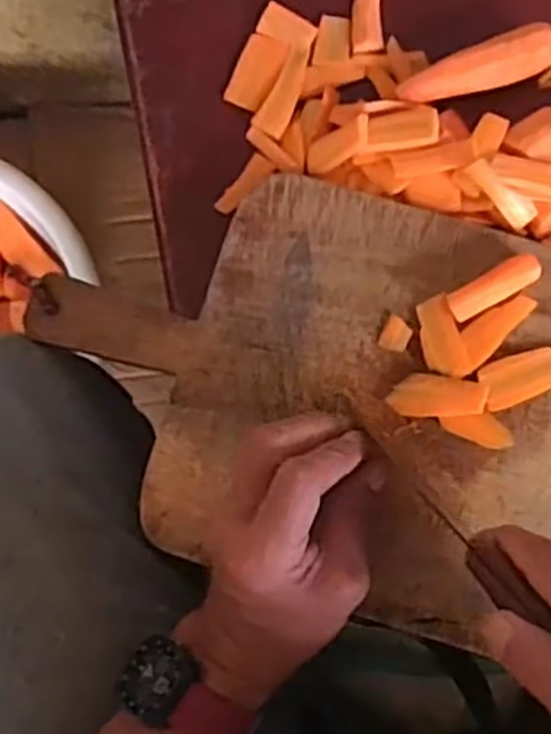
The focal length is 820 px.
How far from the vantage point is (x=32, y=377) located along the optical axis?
47.8 cm

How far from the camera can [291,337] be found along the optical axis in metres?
0.476

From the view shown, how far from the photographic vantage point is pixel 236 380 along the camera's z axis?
0.477 m

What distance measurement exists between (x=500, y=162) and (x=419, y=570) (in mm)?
240

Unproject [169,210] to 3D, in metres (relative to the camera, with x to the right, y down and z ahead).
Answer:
(-0.063, -0.096, 0.527)

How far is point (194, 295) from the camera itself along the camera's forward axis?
0.513 meters

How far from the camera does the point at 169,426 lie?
0.477 meters

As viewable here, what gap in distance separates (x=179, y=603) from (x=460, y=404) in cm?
19.3

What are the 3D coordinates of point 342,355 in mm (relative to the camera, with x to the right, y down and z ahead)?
(40, -6, 470)

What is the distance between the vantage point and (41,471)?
46.0cm

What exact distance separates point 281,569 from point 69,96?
75.0 cm

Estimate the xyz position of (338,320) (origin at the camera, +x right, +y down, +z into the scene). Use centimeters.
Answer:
(3.8, -2.6, 47.4)

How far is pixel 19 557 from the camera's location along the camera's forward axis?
1.476ft

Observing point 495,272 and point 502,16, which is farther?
point 502,16

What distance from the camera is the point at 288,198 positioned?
1.614 ft

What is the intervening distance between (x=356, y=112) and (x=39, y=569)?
317 millimetres

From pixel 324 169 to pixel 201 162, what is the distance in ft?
0.260

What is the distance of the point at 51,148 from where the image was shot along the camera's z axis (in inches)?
39.11

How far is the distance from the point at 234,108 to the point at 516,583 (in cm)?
34.0
